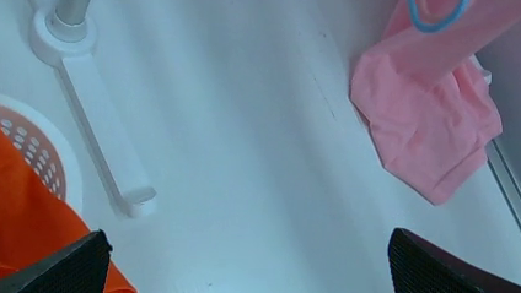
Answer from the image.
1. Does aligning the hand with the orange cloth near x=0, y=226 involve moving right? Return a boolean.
False
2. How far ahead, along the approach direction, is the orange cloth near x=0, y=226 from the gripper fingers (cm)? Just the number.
10.7
